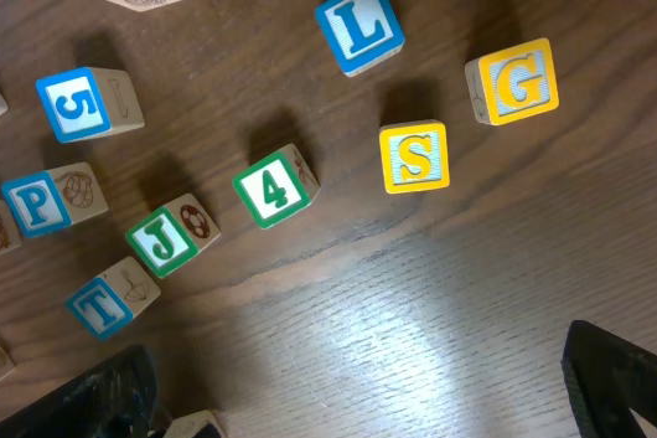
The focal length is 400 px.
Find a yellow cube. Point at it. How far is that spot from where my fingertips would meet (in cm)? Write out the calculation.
Where the fingertips would meet: at (346, 369), depth ~ 9.5 cm
Yellow cube: at (512, 81), depth ~ 17.2 cm
Ahead = object depth - fingertip depth = 17.2 - 9.5 = 7.7 cm
Right of the fingertips ~ 7.1 cm
Down from the fingertips ~ -9.5 cm
Straight-line distance = sqrt(ahead**2 + right**2 + down**2) = sqrt(7.7**2 + 7.1**2 + (-9.5)**2) = 14.1 cm
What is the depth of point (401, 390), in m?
0.257
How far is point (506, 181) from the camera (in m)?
0.215
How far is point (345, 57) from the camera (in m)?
0.175
